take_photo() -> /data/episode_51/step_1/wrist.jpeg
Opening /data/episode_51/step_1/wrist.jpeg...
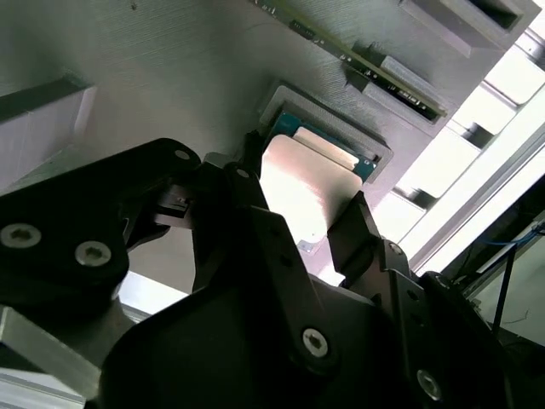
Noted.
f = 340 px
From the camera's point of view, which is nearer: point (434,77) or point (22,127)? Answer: point (22,127)
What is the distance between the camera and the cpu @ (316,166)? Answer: Maybe 13.9 cm.
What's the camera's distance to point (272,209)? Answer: It's roughly 14.5 cm from the lens.
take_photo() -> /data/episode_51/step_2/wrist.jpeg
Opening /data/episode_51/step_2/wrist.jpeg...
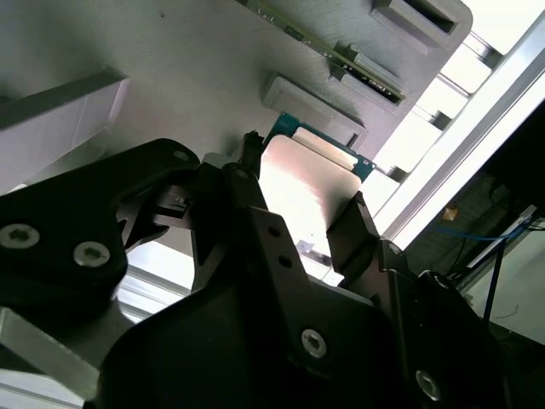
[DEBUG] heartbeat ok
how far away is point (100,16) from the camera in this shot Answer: 16.4 cm, roughly.
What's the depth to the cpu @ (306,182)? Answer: Roughly 14.4 cm.
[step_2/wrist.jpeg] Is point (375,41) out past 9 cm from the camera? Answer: Yes.
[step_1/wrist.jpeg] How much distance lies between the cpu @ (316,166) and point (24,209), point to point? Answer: roughly 10.1 cm
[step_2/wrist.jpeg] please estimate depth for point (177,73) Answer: Roughly 17.7 cm.
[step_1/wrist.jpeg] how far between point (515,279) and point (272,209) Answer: Approximately 128.0 cm.
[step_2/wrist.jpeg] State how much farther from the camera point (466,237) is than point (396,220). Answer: 96.9 cm more distance.
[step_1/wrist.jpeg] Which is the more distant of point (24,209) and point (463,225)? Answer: I'd go with point (463,225).
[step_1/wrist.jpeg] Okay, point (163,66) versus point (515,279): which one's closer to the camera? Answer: It's point (163,66).
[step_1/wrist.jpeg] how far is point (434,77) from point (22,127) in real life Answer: Close to 15.5 cm.
